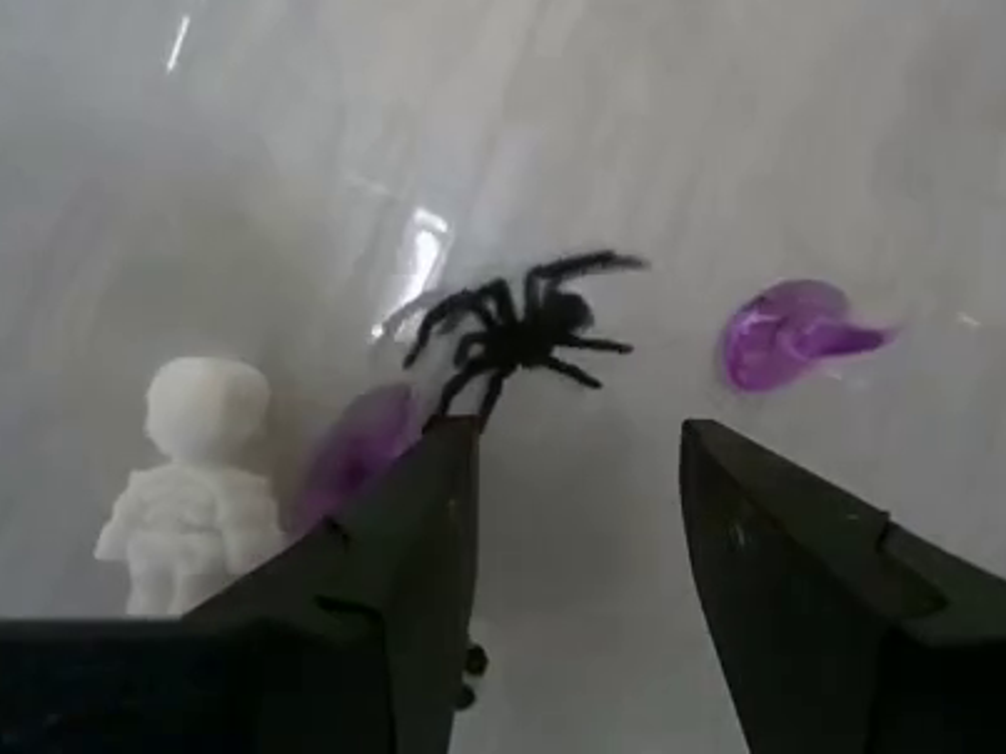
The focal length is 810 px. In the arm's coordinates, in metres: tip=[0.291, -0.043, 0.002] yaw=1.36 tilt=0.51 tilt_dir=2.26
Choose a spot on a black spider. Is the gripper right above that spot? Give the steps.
Black spider: at (515, 330)
Going straight down, the gripper lands at: (561, 447)
Gap right in the image ≈ -0.008 m
Gap up in the image ≈ 0.017 m
Image right, in the arm's axes = (cos(yaw), sin(yaw)) = (cos(1.36), sin(1.36)) = (0.209, 0.978)
Image up, in the arm's axes = (-sin(yaw), cos(yaw)) = (-0.978, 0.209)
Move = gap right × image right + gap up × image up = -0.008 × (0.209, 0.978) + 0.017 × (-0.978, 0.209) = (-0.018, -0.004) m
Target = tip + move = (0.291, -0.043) + (-0.018, -0.004) = (0.273, -0.047) m
Distance to move = √((-0.018)² + (-0.004)²) = 0.018 m
Lined up (within 0.02 m)? 0.018 < 0.02, so yes
